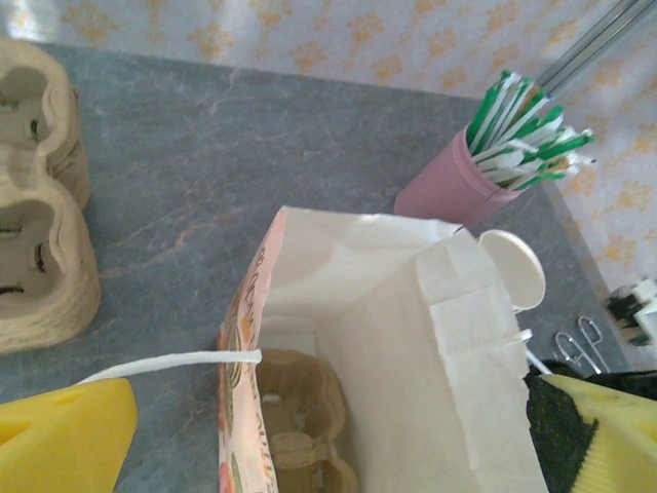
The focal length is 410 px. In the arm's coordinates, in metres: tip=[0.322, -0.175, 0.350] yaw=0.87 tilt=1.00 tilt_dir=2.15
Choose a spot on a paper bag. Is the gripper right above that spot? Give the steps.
Paper bag: at (397, 300)
Going straight down, the gripper lands at: (181, 442)
Offset right in the picture: about 0.121 m
Offset up in the picture: about 0.092 m
Picture right, in the arm's axes = (cos(yaw), sin(yaw)) = (cos(0.87), sin(0.87)) = (0.645, 0.764)
Picture up, in the arm's axes = (-sin(yaw), cos(yaw)) = (-0.764, 0.645)
Move = offset right * picture right + offset up * picture up = 0.121 * (0.645, 0.764) + 0.092 * (-0.764, 0.645) = (0.008, 0.152) m
New position = tip + move = (0.322, -0.175) + (0.008, 0.152) = (0.330, -0.023) m
Length of the move = sqrt(0.008^2 + 0.152^2) = 0.152 m
Lined up (within 0.02 m)? 0.152 >= 0.02, so no
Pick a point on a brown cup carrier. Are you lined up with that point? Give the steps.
Brown cup carrier: at (48, 272)
Going straight down, the gripper lands at: (181, 442)
Offset right in the picture: about -0.119 m
Offset up in the picture: about 0.105 m
Picture right, in the arm's axes = (cos(yaw), sin(yaw)) = (cos(0.87), sin(0.87)) = (0.645, 0.764)
Picture up, in the arm's axes = (-sin(yaw), cos(yaw)) = (-0.764, 0.645)
Move = offset right * picture right + offset up * picture up = -0.119 * (0.645, 0.764) + 0.105 * (-0.764, 0.645) = (-0.157, -0.023) m
New position = tip + move = (0.322, -0.175) + (-0.157, -0.023) = (0.165, -0.198) m
Length of the move = sqrt((-0.157)^2 + (-0.023)^2) = 0.159 m
Lined up (within 0.02 m)? 0.159 >= 0.02, so no
